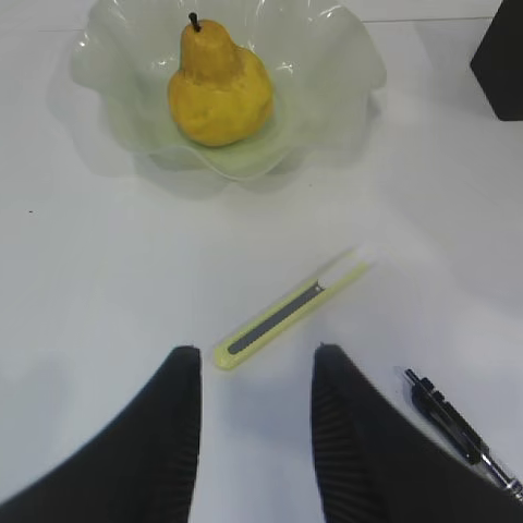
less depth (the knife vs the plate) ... The knife.
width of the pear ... 7cm.
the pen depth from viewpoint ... 29cm.
